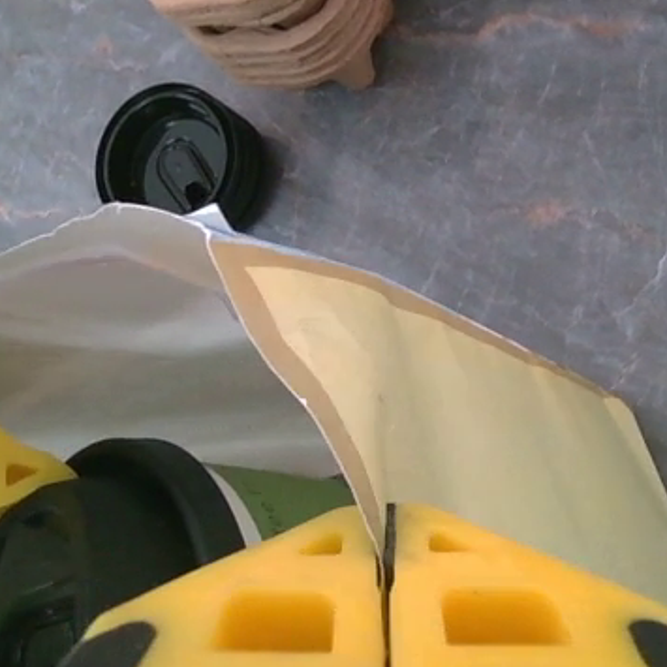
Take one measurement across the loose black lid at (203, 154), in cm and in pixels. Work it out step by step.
Actual size ≈ 9.8 cm
Opposite edges: (101, 134), (265, 167)
Size in pixels = √((265 − 101)² + (167 − 134)²) = 167 px
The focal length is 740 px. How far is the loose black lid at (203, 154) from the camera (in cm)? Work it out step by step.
Depth = focal length × actual size / size in pixels = 740 × 9.8 / 167 = 43.4 cm
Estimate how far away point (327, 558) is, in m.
0.076
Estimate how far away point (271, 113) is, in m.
0.460
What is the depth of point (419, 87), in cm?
41.3
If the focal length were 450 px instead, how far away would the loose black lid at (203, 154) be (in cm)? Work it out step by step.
Depth = focal length × actual size / size in pixels = 450 × 9.8 / 167 = 26.4 cm
